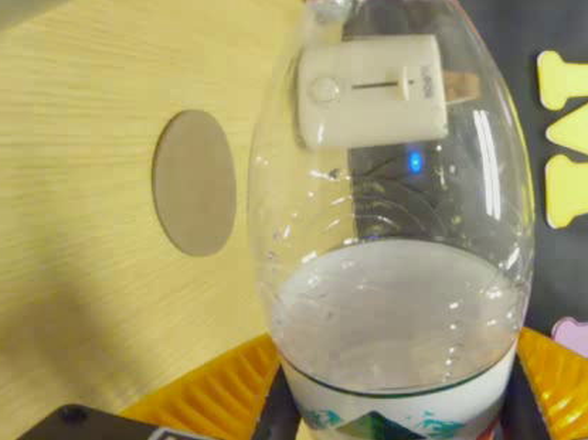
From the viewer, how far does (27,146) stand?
184mm

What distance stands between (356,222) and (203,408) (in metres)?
0.067

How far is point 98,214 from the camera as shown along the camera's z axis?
0.224m

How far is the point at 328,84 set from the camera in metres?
0.082

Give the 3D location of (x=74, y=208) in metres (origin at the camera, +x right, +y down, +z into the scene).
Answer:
(-0.108, -0.002, 0.210)

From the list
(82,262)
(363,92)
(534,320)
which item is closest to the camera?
(363,92)

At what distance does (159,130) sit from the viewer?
0.890ft

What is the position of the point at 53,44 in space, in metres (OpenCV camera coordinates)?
(-0.125, -0.090, 0.193)

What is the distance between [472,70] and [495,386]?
8.5 cm

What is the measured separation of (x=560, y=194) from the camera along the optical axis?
0.727 m

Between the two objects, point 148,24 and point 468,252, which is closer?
point 468,252

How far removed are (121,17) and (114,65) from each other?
3.6 cm

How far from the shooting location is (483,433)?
10.8 cm

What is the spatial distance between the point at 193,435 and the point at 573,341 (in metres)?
0.935

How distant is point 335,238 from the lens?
8.7cm

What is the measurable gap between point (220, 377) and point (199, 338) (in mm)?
175

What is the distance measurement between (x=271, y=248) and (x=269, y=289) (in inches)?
0.48

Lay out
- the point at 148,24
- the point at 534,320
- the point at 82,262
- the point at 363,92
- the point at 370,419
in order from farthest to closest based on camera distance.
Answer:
the point at 534,320
the point at 148,24
the point at 82,262
the point at 370,419
the point at 363,92

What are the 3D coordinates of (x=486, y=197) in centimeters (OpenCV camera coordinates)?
(3.6, -0.4, 8.2)

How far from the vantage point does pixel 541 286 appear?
0.772 meters

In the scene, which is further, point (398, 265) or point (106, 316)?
point (106, 316)

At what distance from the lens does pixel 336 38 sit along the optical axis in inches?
3.18

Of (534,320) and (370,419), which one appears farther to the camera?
(534,320)
